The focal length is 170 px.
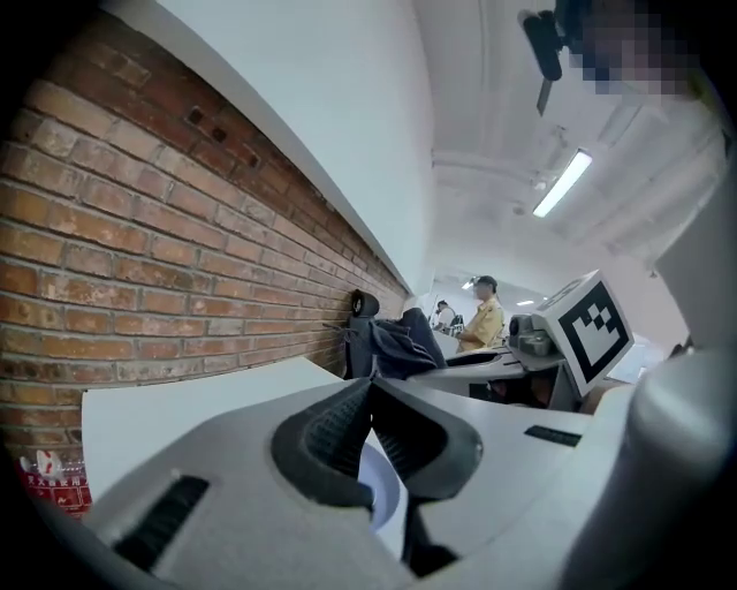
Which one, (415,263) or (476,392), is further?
(415,263)

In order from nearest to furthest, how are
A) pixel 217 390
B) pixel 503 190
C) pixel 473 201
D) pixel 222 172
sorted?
pixel 222 172 < pixel 217 390 < pixel 503 190 < pixel 473 201

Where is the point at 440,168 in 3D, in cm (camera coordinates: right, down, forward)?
(83.8, -146.4, 169.1)

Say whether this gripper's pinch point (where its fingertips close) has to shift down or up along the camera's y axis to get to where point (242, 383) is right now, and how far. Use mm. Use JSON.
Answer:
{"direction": "down", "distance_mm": 222}

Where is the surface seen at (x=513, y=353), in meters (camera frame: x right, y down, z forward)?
(0.138, 0.056, 0.134)

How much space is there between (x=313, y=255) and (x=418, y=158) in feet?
4.004

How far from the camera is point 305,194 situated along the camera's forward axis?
55.9 centimetres

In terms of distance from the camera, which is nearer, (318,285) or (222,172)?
(222,172)

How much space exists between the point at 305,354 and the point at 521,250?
3782mm

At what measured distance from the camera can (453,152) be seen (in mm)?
1433

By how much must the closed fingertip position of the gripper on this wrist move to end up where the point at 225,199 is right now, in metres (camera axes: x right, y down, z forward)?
(-0.364, -0.289, 0.220)

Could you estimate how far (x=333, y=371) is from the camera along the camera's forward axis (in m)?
1.158

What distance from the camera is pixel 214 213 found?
319mm

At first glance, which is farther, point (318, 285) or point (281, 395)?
point (318, 285)

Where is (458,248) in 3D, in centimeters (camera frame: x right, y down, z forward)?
(169.8, -86.6, 301.0)

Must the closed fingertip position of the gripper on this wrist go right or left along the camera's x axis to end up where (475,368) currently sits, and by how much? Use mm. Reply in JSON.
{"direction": "right", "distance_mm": 80}

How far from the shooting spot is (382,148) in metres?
0.655

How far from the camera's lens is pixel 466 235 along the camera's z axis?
2.959m

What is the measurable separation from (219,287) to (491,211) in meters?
3.665

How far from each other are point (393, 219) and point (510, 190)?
82.99 inches

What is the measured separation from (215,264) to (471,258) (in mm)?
3492

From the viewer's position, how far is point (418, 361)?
5.65 inches

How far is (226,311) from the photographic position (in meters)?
0.417

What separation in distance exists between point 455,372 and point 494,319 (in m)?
1.673

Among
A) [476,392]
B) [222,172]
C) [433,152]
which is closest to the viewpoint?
[476,392]

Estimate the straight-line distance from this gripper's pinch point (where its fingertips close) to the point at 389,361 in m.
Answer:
0.037

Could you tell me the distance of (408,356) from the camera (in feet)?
0.478
